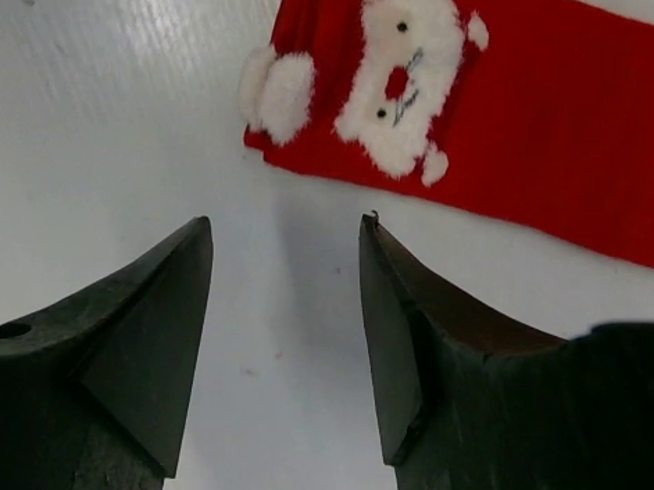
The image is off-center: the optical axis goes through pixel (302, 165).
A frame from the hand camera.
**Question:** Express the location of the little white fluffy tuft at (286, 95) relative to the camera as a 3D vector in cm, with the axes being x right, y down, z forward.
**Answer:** (-0.5, -2.2, 17.3)

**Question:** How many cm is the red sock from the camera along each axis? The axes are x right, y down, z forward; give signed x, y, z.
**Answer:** (3.9, -2.9, 18.2)

